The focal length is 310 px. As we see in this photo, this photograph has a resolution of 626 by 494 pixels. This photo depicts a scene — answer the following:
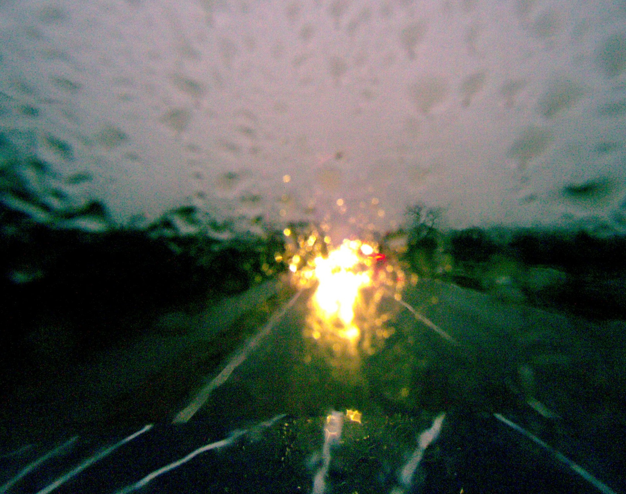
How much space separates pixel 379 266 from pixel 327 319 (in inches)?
917

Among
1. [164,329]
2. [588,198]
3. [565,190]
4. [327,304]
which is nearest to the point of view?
[588,198]

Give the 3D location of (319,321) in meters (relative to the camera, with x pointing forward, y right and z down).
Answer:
(7.62, 0.15, 1.84)

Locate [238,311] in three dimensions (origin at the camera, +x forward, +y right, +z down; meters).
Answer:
(10.46, -2.43, 2.13)

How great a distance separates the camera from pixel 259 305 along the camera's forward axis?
37.6ft

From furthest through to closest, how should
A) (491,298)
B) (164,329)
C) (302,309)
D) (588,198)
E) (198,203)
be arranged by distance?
(198,203) → (491,298) → (302,309) → (164,329) → (588,198)

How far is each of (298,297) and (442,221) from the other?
4942 centimetres

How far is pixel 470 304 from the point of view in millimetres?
9519

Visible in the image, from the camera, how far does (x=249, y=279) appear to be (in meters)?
21.5

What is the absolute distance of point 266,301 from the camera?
487 inches

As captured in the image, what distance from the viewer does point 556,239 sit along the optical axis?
55.6m

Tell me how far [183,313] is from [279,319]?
12.9 feet

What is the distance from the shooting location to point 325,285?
1573cm

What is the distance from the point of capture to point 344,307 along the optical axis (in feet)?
31.0

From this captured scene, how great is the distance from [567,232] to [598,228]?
4.38 meters

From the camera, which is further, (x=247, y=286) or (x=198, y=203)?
(x=198, y=203)

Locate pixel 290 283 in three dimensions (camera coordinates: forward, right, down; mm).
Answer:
(19394, -1372, 2296)

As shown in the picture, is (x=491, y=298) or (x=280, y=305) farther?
(x=491, y=298)

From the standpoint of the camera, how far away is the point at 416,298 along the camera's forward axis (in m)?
10.9

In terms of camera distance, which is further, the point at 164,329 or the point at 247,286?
the point at 247,286

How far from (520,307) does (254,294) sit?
10.8 m

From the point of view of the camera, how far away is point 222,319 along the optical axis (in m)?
9.33

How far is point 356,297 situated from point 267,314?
3.71 metres
